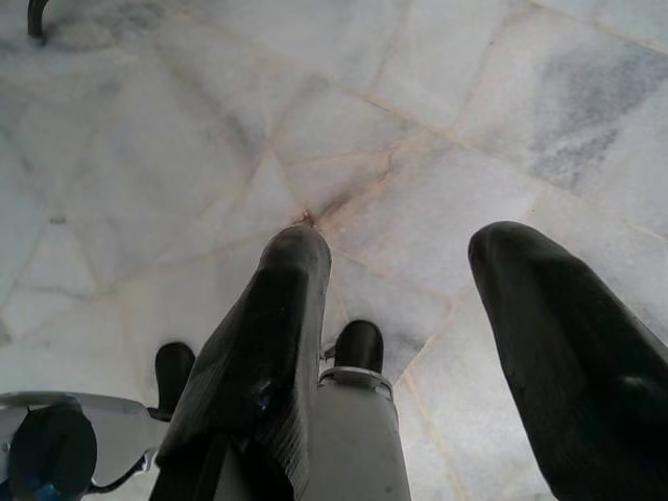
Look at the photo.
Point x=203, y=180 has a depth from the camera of sixty-nine centimetres.
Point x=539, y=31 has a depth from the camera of sixty-four centimetres.
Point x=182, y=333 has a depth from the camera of sixty-six centimetres.
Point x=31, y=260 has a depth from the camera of seventy-three centimetres.
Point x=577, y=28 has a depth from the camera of sixty-three centimetres.
